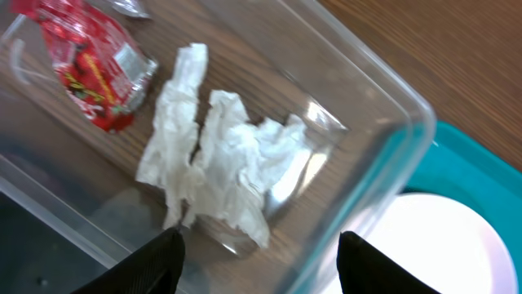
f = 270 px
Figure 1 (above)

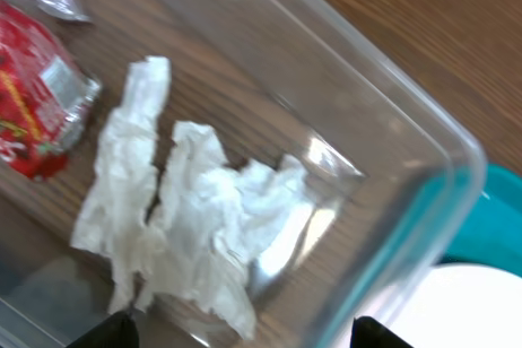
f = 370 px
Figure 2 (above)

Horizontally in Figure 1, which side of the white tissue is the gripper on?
right
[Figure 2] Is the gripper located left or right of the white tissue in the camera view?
right
